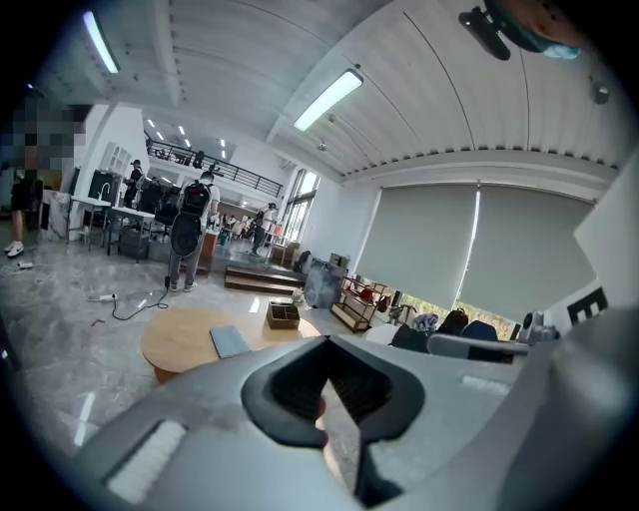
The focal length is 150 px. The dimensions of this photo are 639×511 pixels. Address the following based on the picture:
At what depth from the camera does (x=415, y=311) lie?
1687mm

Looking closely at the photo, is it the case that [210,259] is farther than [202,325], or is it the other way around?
[210,259]

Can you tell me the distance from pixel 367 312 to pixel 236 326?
186.9cm

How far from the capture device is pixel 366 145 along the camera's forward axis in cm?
197.1

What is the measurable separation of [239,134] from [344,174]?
7.358 ft

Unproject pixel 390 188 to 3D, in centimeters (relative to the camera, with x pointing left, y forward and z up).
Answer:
(-124.7, 244.7, 129.4)

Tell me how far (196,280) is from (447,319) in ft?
11.227

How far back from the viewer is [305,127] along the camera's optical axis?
1.577 meters

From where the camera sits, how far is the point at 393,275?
215.9 cm

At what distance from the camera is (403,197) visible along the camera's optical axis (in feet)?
7.317

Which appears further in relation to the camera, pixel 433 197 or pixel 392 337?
pixel 433 197

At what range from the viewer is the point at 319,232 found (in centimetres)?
359.9

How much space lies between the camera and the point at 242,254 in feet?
10.997

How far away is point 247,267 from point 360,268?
6.890ft

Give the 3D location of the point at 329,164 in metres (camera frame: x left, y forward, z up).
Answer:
(-0.169, 2.859, 2.005)

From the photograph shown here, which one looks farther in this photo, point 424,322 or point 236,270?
point 236,270

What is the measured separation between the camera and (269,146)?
2.233 meters
